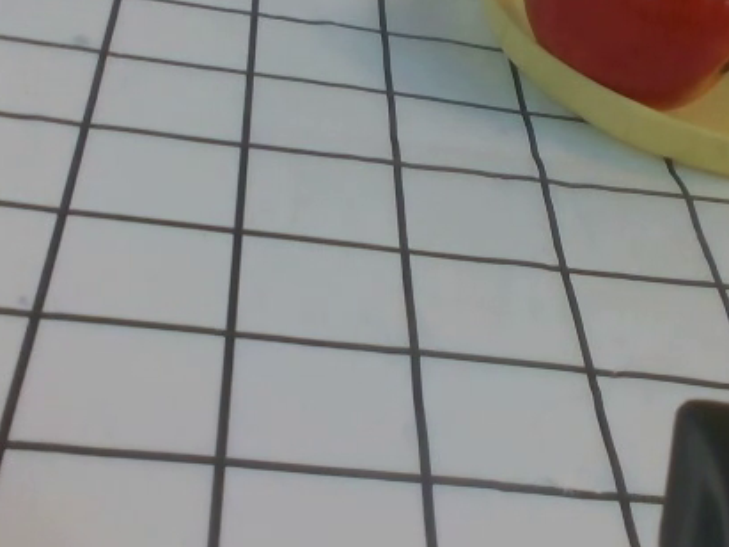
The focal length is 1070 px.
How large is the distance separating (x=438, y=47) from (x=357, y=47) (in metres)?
0.031

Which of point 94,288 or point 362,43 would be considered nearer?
point 94,288

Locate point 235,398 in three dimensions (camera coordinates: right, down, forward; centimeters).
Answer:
(-3.1, 3.0, 25.6)

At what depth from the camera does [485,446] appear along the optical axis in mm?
259

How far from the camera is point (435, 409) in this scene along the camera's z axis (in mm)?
265

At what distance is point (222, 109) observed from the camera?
34.0 centimetres

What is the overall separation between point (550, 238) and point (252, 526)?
0.137 m

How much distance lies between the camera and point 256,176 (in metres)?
0.318

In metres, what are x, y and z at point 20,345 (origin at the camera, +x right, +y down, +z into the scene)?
(-0.082, 0.017, 0.256)

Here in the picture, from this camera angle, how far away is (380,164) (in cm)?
33.4

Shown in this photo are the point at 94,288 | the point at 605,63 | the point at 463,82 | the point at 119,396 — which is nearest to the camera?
the point at 119,396

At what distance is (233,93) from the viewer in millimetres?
347

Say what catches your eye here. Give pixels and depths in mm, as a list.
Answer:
- yellow plate (712, 128): 380 mm

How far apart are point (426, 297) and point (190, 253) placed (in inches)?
2.58

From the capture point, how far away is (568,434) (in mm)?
267

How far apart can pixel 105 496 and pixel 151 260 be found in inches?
2.95

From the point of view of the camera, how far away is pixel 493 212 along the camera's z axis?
327mm

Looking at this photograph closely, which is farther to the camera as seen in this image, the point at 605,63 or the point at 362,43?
the point at 362,43
